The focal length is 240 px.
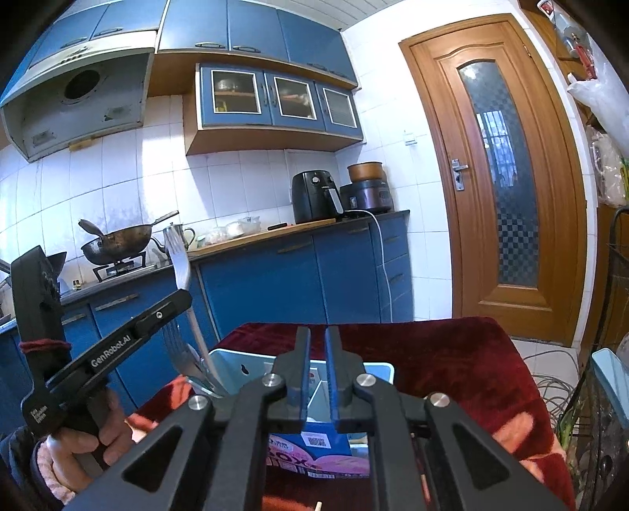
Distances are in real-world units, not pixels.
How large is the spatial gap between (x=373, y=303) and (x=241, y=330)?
0.854m

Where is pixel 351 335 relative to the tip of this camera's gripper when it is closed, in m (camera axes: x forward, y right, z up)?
(0.320, 0.068, -0.084)

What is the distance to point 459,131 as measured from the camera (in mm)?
984

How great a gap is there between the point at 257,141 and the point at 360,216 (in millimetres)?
703

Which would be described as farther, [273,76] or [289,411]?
[273,76]

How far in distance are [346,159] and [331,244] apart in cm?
95.4

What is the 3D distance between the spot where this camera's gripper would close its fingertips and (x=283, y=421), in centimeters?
6.5

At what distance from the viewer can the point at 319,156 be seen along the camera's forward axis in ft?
5.271

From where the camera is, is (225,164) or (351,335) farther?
(225,164)

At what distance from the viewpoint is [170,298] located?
6.90 inches

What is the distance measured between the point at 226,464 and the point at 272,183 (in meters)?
1.495

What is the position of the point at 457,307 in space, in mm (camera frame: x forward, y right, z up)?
(1314, 891, -219)

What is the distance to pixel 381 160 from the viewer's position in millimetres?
1439

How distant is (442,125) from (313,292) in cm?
117.4

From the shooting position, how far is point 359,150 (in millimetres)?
1534

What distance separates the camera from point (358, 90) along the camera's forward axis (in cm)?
133.8

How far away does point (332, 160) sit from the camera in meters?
1.689

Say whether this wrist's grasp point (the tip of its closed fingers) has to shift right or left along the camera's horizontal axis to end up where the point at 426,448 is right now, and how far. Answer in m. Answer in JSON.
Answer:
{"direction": "right", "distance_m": 0.034}

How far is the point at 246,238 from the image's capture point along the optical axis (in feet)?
2.515

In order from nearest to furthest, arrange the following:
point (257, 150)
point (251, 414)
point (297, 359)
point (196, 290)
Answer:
point (251, 414) → point (297, 359) → point (196, 290) → point (257, 150)

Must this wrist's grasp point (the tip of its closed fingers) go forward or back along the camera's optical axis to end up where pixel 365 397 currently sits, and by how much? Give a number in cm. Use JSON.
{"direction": "back", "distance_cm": 5.6}

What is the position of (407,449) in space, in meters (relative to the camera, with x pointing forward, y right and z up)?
(0.047, 0.024, -0.046)

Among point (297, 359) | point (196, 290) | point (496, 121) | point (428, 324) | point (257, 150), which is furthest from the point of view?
point (257, 150)

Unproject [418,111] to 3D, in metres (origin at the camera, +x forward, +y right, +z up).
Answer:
(1.113, 0.624, 0.972)

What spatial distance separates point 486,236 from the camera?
107.0 centimetres

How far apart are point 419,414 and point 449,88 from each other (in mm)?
1560

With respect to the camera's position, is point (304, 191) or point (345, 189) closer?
point (304, 191)
